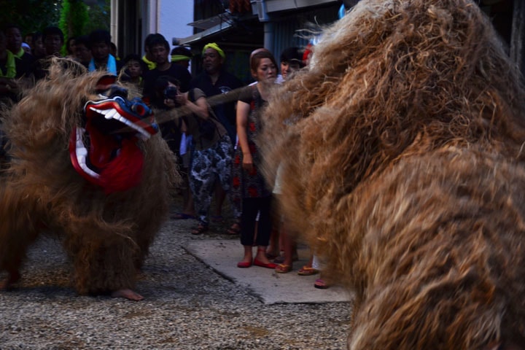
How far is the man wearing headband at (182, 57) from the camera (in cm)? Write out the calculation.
Endpoints: (171, 51), (191, 59)
Actual size ≈ 27.9 cm
Size in pixels = √((191 − 171)² + (59 − 51)²) = 22 px
Focal length ≈ 750 px
Distance from the camera = focal length × actual size ÷ size in pixels = 750 × 27.9 ÷ 22 = 951.1 cm
